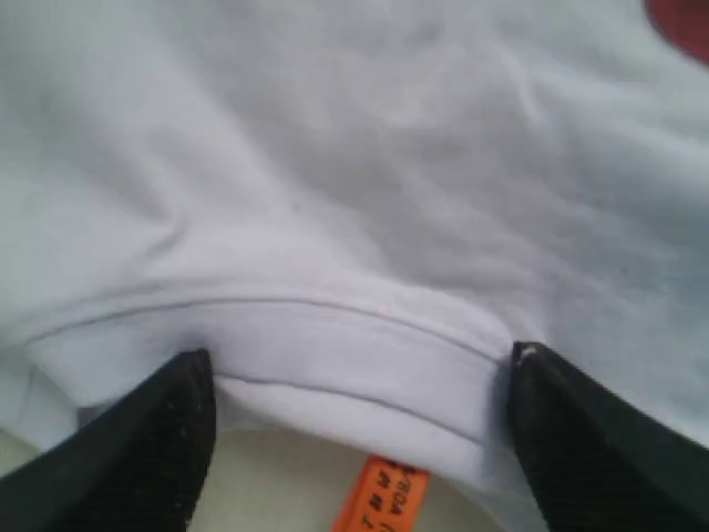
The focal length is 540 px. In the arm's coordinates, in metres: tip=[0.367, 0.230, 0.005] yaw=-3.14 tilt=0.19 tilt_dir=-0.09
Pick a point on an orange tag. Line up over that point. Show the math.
Orange tag: pixel (382, 500)
Going straight down, the gripper lands at: (360, 386)
Error right in the image ≈ 0.006 m
Error up in the image ≈ -0.026 m
Image right, in the arm's axes = (cos(yaw), sin(yaw)) = (cos(-3.14), sin(-3.14)) = (-1.000, -0.002)
Image up, in the arm's axes = (-sin(yaw), cos(yaw)) = (0.002, -1.000)
Move = error right * image right + error up * image up = 0.006 * (-1.000, -0.002) + (-0.026) * (0.002, -1.000) = (-0.006, 0.026) m
Goal = tip + move = (0.367, 0.230) + (-0.006, 0.026) = (0.361, 0.256) m
Distance to move = sqrt((-0.006)^2 + 0.026^2) = 0.027 m
Lined up to begin with (within 0.02 m)? 0.027 >= 0.02, so no
